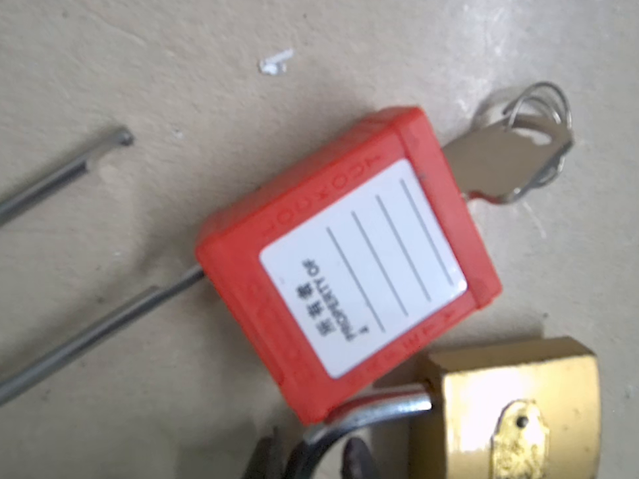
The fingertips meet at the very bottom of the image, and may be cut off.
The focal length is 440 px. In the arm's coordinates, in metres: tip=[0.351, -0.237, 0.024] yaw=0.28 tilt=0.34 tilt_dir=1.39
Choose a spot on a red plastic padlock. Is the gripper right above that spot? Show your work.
Red plastic padlock: at (350, 266)
Going straight down, the gripper lands at: (311, 466)
Error right in the picture ~ 0.005 m
Error up in the picture ~ 0.043 m
Picture right, in the arm's axes = (cos(yaw), sin(yaw)) = (cos(0.28), sin(0.28)) = (0.961, 0.276)
Picture up, in the arm's axes = (-sin(yaw), cos(yaw)) = (-0.276, 0.961)
Move = error right * picture right + error up * picture up = 0.005 * (0.961, 0.276) + 0.043 * (-0.276, 0.961) = (-0.007, 0.043) m
Target = tip + move = (0.351, -0.237) + (-0.007, 0.043) = (0.344, -0.194) m
Length of the move = sqrt((-0.007)**2 + 0.043**2) = 0.044 m
Lined up (within 0.02 m)? 0.044 >= 0.02, so no
